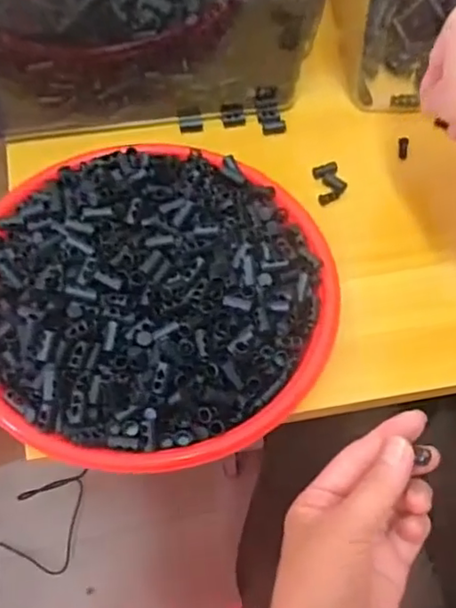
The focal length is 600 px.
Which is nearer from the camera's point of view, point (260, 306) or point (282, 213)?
point (260, 306)

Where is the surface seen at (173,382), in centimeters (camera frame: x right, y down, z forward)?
(-3.1, 4.6, 34.3)

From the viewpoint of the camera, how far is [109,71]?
46.3 cm

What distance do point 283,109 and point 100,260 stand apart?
0.22m

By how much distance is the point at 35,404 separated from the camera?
343 millimetres

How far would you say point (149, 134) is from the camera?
50.1 centimetres

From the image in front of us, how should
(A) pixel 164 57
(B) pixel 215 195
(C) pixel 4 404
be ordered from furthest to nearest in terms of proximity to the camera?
(A) pixel 164 57 > (B) pixel 215 195 > (C) pixel 4 404

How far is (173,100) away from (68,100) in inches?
3.06

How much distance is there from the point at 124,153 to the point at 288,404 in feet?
0.68

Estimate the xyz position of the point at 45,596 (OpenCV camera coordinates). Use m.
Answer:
(-0.247, 0.394, 0.766)

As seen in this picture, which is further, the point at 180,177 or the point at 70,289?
the point at 180,177

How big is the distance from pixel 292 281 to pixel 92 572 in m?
0.61

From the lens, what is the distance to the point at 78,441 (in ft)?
1.08

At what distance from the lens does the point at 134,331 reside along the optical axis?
1.202 ft

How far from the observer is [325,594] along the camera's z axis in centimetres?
25.6

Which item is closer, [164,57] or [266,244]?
[266,244]

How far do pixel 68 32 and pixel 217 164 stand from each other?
0.13m

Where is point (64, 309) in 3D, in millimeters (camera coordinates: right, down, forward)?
(-97, 5, 364)

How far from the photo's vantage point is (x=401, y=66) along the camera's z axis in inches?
21.20

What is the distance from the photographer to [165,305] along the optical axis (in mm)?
374

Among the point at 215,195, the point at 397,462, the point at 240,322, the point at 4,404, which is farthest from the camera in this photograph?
the point at 215,195

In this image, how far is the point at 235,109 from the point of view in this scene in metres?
0.51

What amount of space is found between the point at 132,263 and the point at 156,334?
0.166 ft
